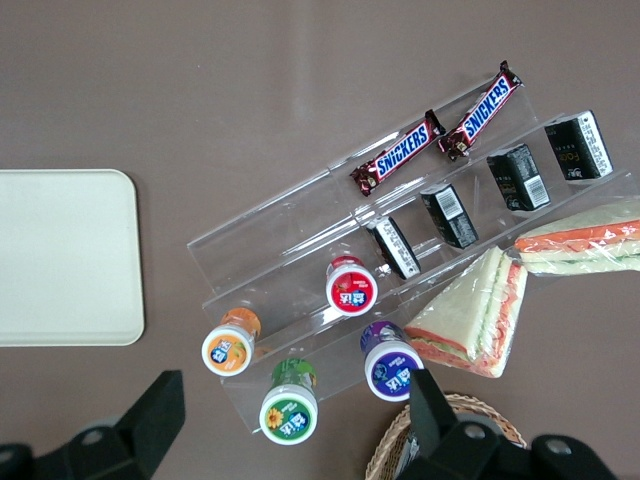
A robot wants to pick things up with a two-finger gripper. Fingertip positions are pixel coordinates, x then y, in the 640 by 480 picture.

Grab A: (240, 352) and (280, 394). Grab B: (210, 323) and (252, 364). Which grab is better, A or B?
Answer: B

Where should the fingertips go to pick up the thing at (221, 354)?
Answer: [[205, 325], [262, 358]]

